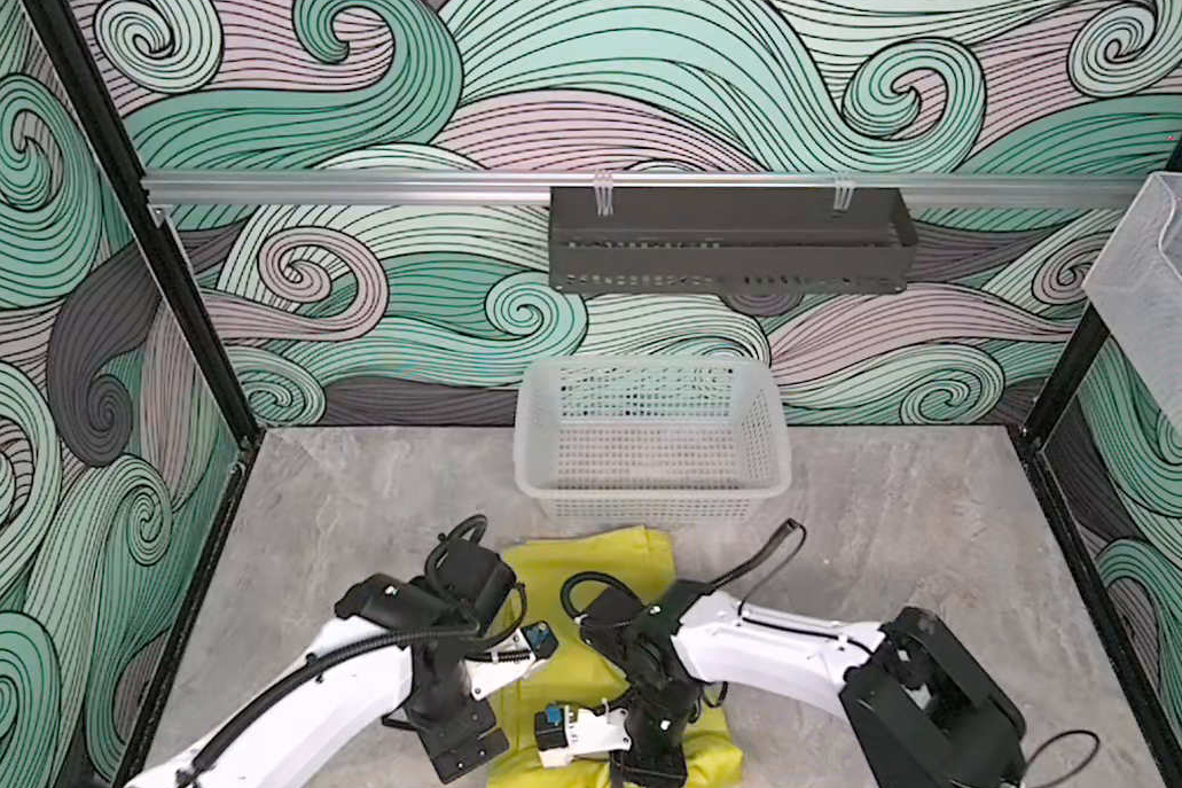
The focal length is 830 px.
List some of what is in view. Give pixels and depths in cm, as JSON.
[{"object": "white plastic mesh basket", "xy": [697, 435], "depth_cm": 121.5}]
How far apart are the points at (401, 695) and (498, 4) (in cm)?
68.9
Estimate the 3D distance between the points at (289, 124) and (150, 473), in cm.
45.0
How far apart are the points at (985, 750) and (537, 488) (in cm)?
62.6
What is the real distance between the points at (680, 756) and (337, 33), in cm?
81.2
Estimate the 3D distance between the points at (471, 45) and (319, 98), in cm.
17.9
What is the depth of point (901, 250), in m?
0.93
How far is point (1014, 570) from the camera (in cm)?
108.0
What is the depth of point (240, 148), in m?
0.96
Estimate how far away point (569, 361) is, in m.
1.19
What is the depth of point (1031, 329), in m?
1.16
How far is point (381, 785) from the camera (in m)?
0.89
